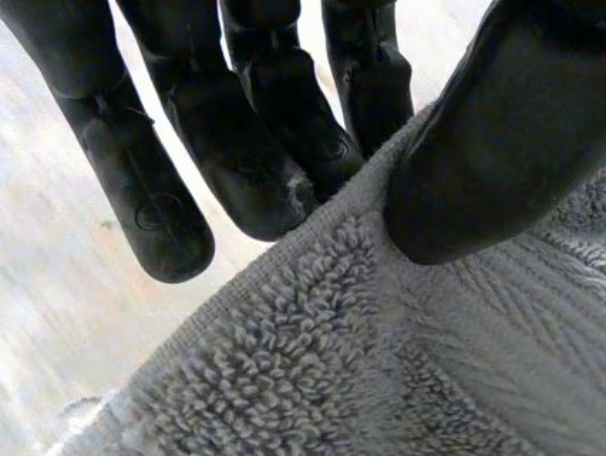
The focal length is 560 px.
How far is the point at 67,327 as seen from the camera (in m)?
0.55

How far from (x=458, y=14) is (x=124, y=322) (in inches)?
20.69

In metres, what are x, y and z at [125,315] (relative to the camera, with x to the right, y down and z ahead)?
(-0.170, 0.085, 0.545)

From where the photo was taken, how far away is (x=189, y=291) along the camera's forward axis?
1.807ft

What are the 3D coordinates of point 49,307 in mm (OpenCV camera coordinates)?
(-248, 78, 556)

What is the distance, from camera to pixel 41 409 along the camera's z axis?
0.51 metres

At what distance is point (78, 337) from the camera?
1.769ft

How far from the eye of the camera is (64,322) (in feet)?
1.79

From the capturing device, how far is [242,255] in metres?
0.56

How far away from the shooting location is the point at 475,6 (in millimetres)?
693

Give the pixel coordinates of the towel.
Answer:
[451,411]

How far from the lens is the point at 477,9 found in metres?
0.69
